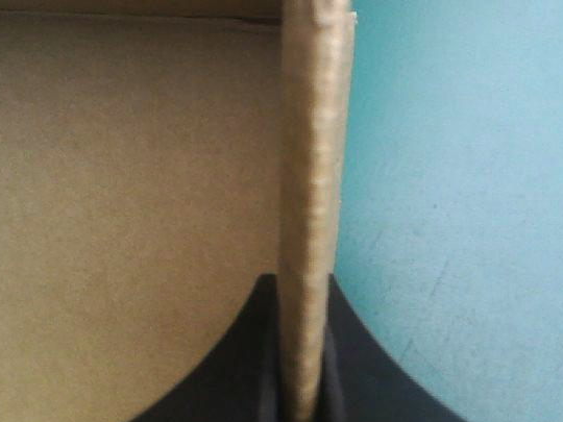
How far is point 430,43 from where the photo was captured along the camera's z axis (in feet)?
1.278

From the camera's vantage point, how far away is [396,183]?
361 mm

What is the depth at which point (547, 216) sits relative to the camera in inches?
13.25

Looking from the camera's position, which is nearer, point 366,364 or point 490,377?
point 366,364

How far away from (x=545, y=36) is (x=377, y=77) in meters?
0.126

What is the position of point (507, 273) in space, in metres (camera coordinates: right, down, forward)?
(0.143, 0.040, 0.331)

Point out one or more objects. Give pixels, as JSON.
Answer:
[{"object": "tray", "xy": [115, 209]}]

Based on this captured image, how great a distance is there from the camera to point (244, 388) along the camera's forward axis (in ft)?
0.248

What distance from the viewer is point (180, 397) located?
7.4 cm

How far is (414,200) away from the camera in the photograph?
35.5 centimetres

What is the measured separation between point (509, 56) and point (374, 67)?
0.322ft

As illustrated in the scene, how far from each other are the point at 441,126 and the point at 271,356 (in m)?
0.317

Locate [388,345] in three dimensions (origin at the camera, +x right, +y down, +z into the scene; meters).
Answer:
(0.067, 0.084, 0.331)

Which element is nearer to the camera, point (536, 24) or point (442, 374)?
point (442, 374)

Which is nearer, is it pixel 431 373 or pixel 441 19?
pixel 431 373

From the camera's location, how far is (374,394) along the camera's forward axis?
0.244 ft

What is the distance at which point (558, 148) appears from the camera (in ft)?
1.144
